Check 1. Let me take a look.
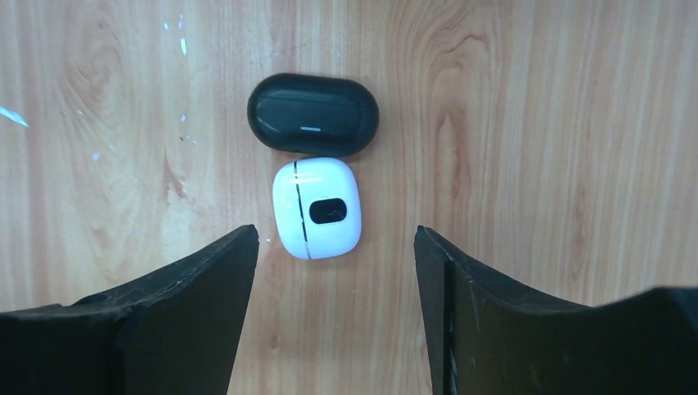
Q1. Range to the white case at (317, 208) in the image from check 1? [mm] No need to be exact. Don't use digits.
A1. one hundred eighty millimetres

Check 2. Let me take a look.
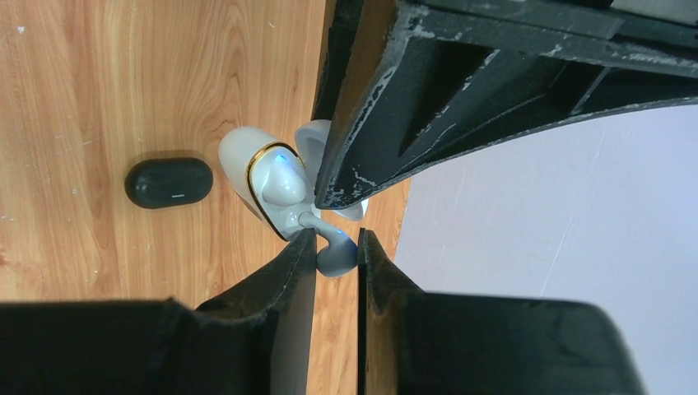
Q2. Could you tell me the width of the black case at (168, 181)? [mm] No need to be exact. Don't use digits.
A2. thirty-eight millimetres

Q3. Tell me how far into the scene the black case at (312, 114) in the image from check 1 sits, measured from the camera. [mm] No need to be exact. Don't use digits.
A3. one hundred seventy-three millimetres

